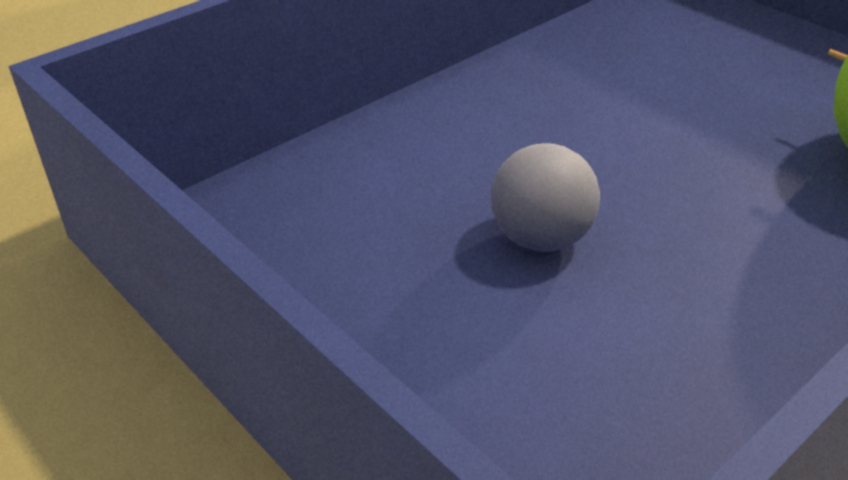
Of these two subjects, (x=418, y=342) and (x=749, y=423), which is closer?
(x=749, y=423)

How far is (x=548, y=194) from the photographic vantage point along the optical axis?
30.7 cm

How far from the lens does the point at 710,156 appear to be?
380 millimetres

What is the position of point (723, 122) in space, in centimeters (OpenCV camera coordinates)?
(13.5, -5.3, 40.1)

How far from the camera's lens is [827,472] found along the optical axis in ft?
0.73

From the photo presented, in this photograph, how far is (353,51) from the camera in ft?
1.28

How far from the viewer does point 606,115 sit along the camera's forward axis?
1.331 feet

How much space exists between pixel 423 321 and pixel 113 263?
11.0cm

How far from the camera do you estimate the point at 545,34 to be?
1.528 feet

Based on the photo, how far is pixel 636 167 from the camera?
0.38 metres

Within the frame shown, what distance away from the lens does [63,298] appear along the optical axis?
1.051 feet

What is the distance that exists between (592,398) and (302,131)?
0.606 feet

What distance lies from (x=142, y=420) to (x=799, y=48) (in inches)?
14.33

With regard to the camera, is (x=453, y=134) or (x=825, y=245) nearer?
(x=825, y=245)

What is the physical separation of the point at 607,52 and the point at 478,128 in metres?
0.10

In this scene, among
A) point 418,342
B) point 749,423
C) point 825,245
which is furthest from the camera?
point 825,245

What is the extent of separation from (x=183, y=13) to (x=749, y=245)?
22.9cm

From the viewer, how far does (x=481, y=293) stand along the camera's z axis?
0.32 meters

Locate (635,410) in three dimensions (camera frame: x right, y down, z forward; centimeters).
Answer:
(6.6, 5.3, 27.6)

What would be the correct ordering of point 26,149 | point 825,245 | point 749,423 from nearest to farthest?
1. point 749,423
2. point 825,245
3. point 26,149

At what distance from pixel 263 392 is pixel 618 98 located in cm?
24.5

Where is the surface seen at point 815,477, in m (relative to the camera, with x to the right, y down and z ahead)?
(0.094, 0.057, 0.213)
